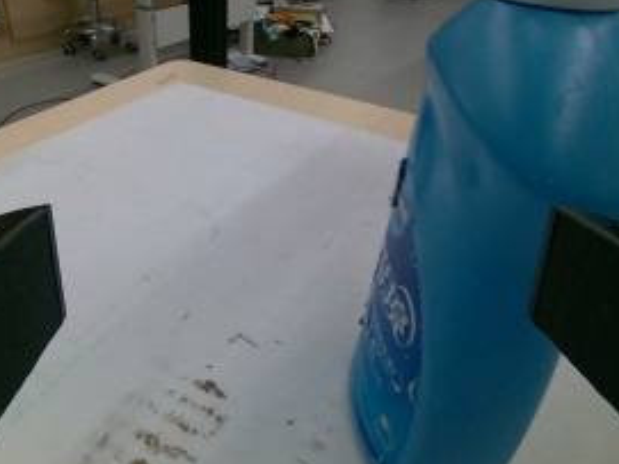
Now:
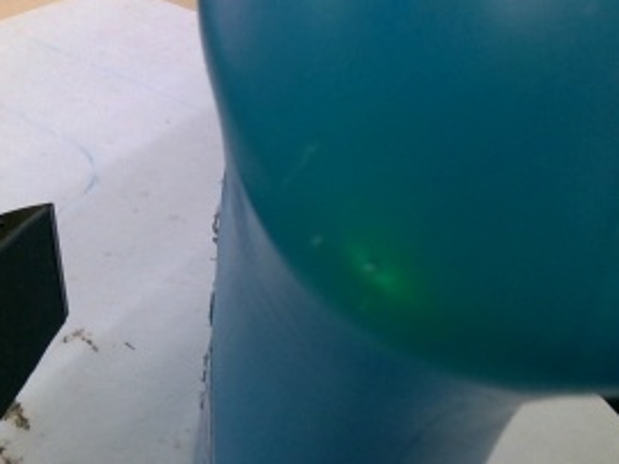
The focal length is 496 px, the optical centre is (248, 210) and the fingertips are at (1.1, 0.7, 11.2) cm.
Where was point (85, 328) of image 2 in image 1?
[243, 332]
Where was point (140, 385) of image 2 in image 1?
[294, 367]
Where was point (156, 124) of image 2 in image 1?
[251, 187]
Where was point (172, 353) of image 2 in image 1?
[312, 345]
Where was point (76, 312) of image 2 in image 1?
[232, 322]
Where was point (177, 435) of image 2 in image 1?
[329, 397]
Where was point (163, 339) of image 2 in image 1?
[303, 336]
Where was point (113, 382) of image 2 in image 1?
[274, 366]
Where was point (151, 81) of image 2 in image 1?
[236, 156]
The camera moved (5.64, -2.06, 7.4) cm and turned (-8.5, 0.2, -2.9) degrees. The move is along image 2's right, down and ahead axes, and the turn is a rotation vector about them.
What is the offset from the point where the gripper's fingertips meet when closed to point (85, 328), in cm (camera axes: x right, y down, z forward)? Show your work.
Match in image 1: (243, 332)
Lens distortion: small
With the camera's turn undone = (243, 332) rotated by (8.5, -0.2, 2.9) degrees = (237, 256)
Shift in x = 237 - 85 = 152 px
Pixels from centre = 237 - 248 = -11 px
Depth = (focal length * move right - pixels from centre * move ahead) / shift = (496 * 5.64 - (-11) * 7.4) / 152 = (2797.44 - (-81.4)) / 152 = 2878.84 / 152 = 18.9 cm
Right of the camera = (x - centre x) * depth / focal length = (85 - 248) * 18.9 / 496 = -6.2 cm
Down from the camera = (y - centre y) * depth / focal length = (328 - 210) * 18.9 / 496 = 4.5 cm
Offset = (right, down, depth) - fingertips = (-6.2, 4.5, 18.9) - (1.1, 0.7, 11.2) = (-7.3, 3.8, 7.7) cm
If I closed now, would that point be between the fingertips? no
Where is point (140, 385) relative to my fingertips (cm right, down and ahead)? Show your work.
Match in image 1: (294, 367)
Lens distortion: small
With the camera's turn undone = (294, 367) rotated by (8.5, -0.2, 2.9) degrees = (285, 291)
Shift in x = 285 - 140 = 145 px
Pixels from centre = 285 - 248 = 37 px
Depth = (focal length * move right - pixels from centre * move ahead) / shift = (496 * 5.64 - 37 * 7.4) / 145 = (2797.44 - 273.8) / 145 = 2523.64 / 145 = 17.4 cm
Right of the camera = (x - centre x) * depth / focal length = (140 - 248) * 17.4 / 496 = -3.8 cm
Down from the camera = (y - centre y) * depth / focal length = (385 - 210) * 17.4 / 496 = 6.1 cm
Offset = (right, down, depth) - fingertips = (-3.8, 6.1, 17.4) - (1.1, 0.7, 11.2) = (-4.9, 5.4, 6.2) cm
If I closed now, would that point be between the fingertips? no
